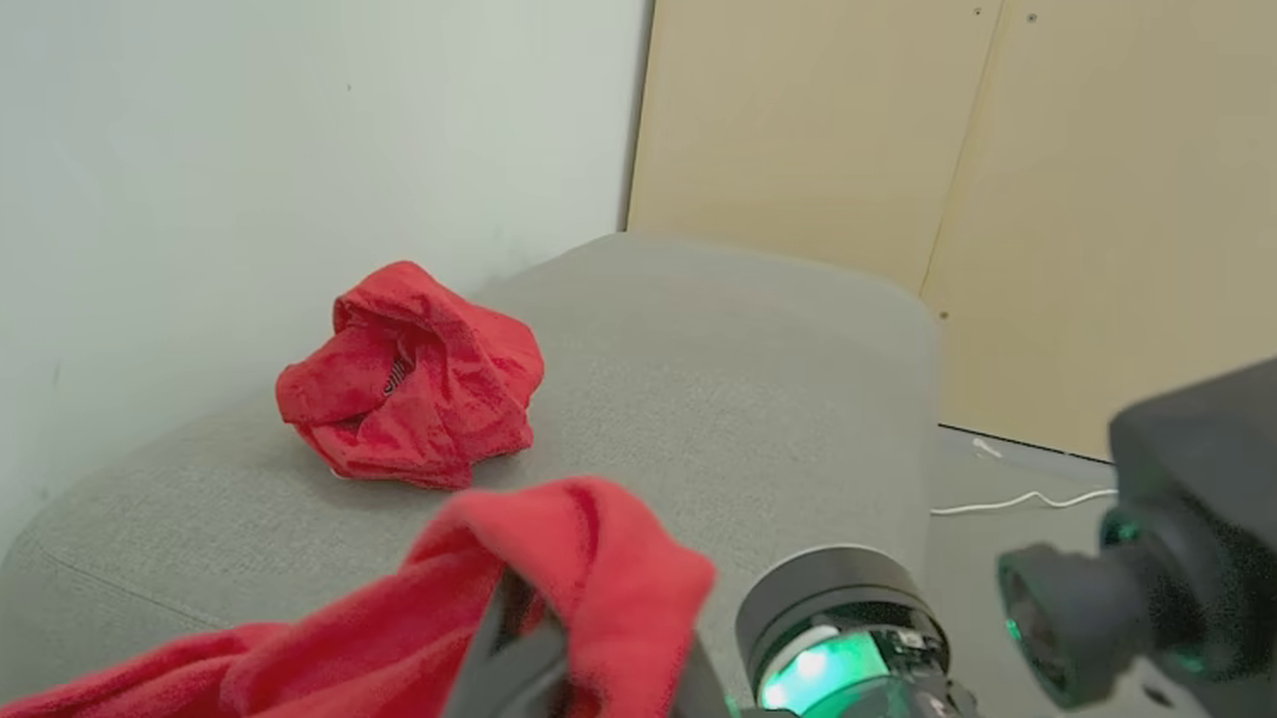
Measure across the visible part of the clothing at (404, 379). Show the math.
Actual span ≈ 13.0 cm
Opposite edges: (334, 326), (501, 453)
Span in pixels = sqrt((501 - 334)^2 + (453 - 326)^2) = 210 px
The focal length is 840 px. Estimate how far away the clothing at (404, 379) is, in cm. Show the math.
Distance from the camera = focal length * actual span / span in pixels = 840 * 13.0 / 210 = 52.0 cm
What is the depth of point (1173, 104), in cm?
114.3
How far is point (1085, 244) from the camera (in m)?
1.245
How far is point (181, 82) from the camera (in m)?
0.696
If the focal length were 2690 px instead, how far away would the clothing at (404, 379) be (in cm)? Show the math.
Distance from the camera = focal length * actual span / span in pixels = 2690 * 13.0 / 210 = 166.5 cm
